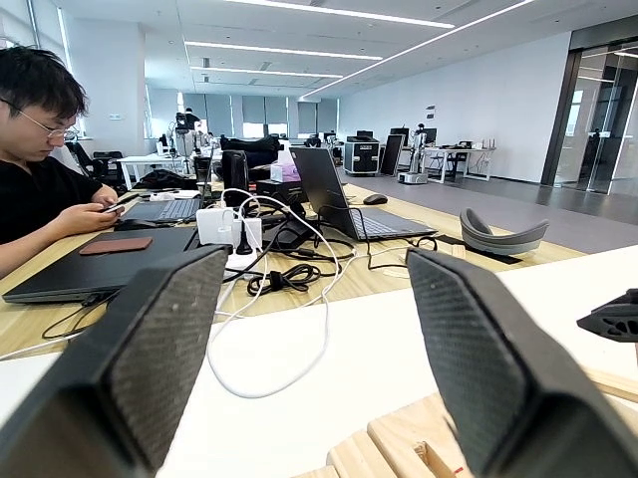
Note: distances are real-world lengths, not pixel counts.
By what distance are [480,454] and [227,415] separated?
268 millimetres

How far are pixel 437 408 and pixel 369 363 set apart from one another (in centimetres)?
9.5

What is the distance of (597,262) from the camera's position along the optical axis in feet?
2.00

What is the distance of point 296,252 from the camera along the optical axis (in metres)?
0.66

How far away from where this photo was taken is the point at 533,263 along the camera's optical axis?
0.63 meters

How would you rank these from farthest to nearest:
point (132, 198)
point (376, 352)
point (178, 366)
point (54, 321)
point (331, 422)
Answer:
point (132, 198), point (54, 321), point (376, 352), point (331, 422), point (178, 366)

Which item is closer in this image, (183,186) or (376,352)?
(376,352)

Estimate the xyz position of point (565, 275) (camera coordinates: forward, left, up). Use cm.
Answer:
(55.7, -45.8, -5.3)

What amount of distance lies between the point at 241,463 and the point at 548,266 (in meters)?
0.64

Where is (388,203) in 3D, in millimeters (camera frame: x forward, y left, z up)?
(1276, -302, 184)

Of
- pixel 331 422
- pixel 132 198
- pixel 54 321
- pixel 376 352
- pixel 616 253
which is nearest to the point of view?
pixel 331 422

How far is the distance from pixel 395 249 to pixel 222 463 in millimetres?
572

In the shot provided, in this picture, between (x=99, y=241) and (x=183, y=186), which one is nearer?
(x=99, y=241)

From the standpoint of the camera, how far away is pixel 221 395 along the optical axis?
0.30 metres

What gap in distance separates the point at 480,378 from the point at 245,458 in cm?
24.4

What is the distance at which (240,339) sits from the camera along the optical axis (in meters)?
0.38

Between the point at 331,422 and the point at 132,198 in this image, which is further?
the point at 132,198

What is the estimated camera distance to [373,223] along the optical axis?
0.90m

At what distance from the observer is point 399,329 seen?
1.317ft

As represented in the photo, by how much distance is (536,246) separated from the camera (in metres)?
0.65

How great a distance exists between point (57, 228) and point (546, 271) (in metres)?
1.09

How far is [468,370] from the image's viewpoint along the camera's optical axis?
6.5 centimetres

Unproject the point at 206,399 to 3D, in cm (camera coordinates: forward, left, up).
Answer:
(29.2, 10.6, -14.8)
